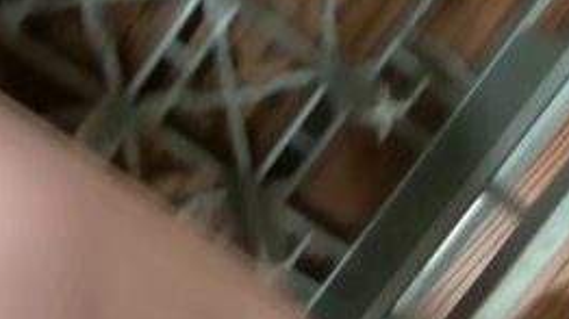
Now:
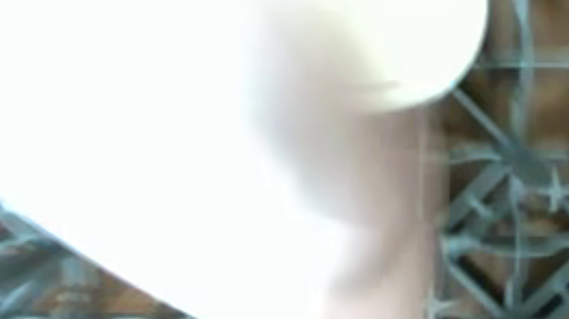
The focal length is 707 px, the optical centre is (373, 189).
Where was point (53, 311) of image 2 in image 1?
out of view
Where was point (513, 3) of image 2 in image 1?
out of view
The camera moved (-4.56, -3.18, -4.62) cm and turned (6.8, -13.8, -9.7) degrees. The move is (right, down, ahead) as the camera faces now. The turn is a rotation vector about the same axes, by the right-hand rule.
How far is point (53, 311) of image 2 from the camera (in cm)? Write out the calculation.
In image 1: out of view, so can't triangulate
Depth ≈ 32.2 cm
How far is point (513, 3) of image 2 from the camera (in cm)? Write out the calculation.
In image 1: out of view, so can't triangulate
Depth ≈ 28.6 cm
